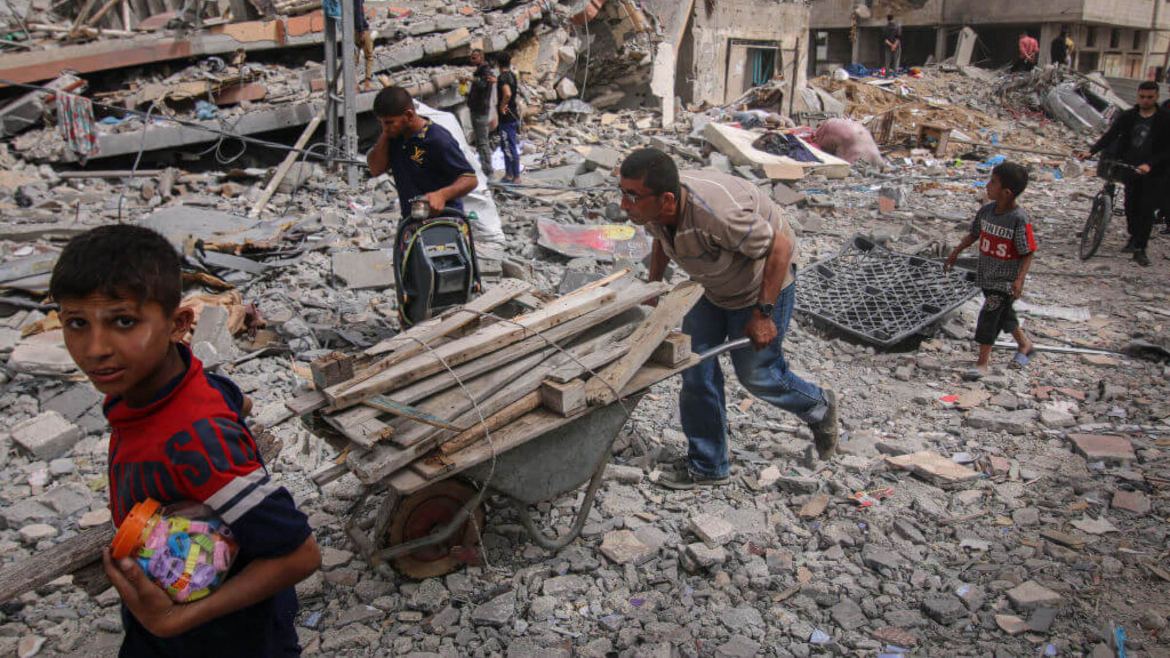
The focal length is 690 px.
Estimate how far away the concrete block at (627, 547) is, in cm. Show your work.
Opposite edges: (599, 549), (656, 550)
True span ≈ 25.2 cm
Apparent span = sqrt((656 - 599)^2 + (550 - 549)^2) = 57 px
Distance from the camera = focal length * true span / apparent span = 690 * 25.2 / 57 = 305.1 cm
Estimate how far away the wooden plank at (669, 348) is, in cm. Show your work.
Opposite edges: (683, 333), (665, 366)
True span ≈ 15.6 cm
Apparent span = sqrt((683 - 665)^2 + (366 - 333)^2) = 38 px
Distance from the camera = focal length * true span / apparent span = 690 * 15.6 / 38 = 283.3 cm
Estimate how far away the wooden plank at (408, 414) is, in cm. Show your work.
Opposite edges: (367, 398), (463, 430)
True span ≈ 32.7 cm
Apparent span = sqrt((463 - 367)^2 + (430 - 398)^2) = 101 px
Distance from the camera = focal length * true span / apparent span = 690 * 32.7 / 101 = 223.4 cm
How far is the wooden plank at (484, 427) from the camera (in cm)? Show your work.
Opposite edges: (439, 453), (542, 395)
True span ≈ 41.0 cm
Apparent span = sqrt((542 - 439)^2 + (453 - 395)^2) = 118 px
Distance from the camera = focal length * true span / apparent span = 690 * 41.0 / 118 = 239.7 cm
